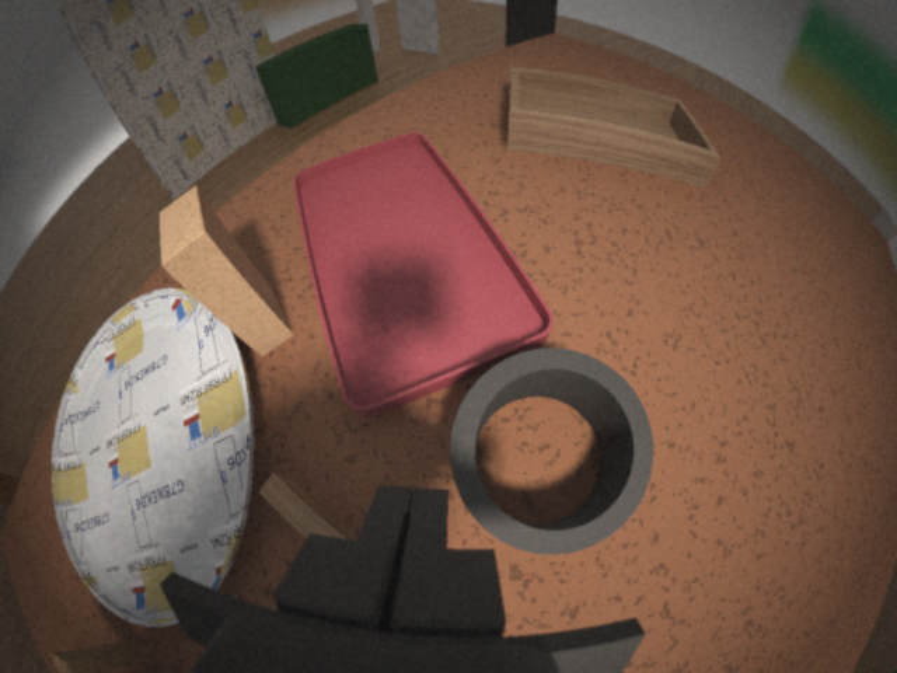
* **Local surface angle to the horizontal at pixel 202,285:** 90 degrees
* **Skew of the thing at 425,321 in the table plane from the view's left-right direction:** 67 degrees
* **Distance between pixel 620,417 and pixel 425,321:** 0.134 m
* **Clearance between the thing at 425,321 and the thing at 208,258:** 0.026 m
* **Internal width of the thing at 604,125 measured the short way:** 0.119 m
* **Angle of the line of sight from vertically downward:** 26 degrees
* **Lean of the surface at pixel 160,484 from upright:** 90 degrees
